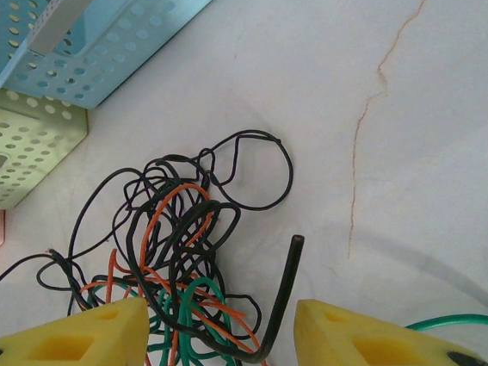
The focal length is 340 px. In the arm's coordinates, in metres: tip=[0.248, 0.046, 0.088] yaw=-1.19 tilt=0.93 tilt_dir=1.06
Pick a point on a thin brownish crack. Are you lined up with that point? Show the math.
Thin brownish crack: pixel (416, 13)
Going straight down, the gripper lands at: (332, 296)
Offset right in the picture: about 0.047 m
Offset up in the picture: about 0.121 m
Picture right, in the arm's axes = (cos(yaw), sin(yaw)) = (cos(-1.19), sin(-1.19)) = (0.372, -0.928)
Picture up, in the arm's axes = (-sin(yaw), cos(yaw)) = (0.928, 0.372)
Move = offset right * picture right + offset up * picture up = 0.047 * (0.372, -0.928) + 0.121 * (0.928, 0.372) = (0.130, 0.001) m
Target = tip + move = (0.248, 0.046) + (0.130, 0.001) = (0.378, 0.047) m
Distance to move = sqrt(0.130^2 + 0.001^2) = 0.130 m
Lined up (within 0.02 m)? 0.130 >= 0.02, so no
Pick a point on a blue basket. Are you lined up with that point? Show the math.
Blue basket: pixel (70, 43)
Going straight down, the gripper lands at: (332, 296)
Offset right in the picture: about -0.236 m
Offset up in the picture: about 0.225 m
Picture right, in the arm's axes = (cos(yaw), sin(yaw)) = (cos(-1.19), sin(-1.19)) = (0.372, -0.928)
Picture up, in the arm's axes = (-sin(yaw), cos(yaw)) = (0.928, 0.372)
Move = offset right * picture right + offset up * picture up = -0.236 * (0.372, -0.928) + 0.225 * (0.928, 0.372) = (0.121, 0.303) m
Target = tip + move = (0.248, 0.046) + (0.121, 0.303) = (0.369, 0.349) m
Distance to move = sqrt(0.121^2 + 0.303^2) = 0.326 m
Lined up (within 0.02 m)? 0.326 >= 0.02, so no
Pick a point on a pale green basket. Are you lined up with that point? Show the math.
Pale green basket: pixel (27, 133)
Going straight down, the gripper lands at: (332, 296)
Offset right in the picture: about -0.239 m
Offset up in the picture: about 0.124 m
Picture right, in the arm's axes = (cos(yaw), sin(yaw)) = (cos(-1.19), sin(-1.19)) = (0.372, -0.928)
Picture up, in the arm's axes = (-sin(yaw), cos(yaw)) = (0.928, 0.372)
Move = offset right * picture right + offset up * picture up = -0.239 * (0.372, -0.928) + 0.124 * (0.928, 0.372) = (0.026, 0.268) m
Target = tip + move = (0.248, 0.046) + (0.026, 0.268) = (0.274, 0.314) m
Distance to move = sqrt(0.026^2 + 0.268^2) = 0.269 m
Lined up (within 0.02 m)? 0.269 >= 0.02, so no
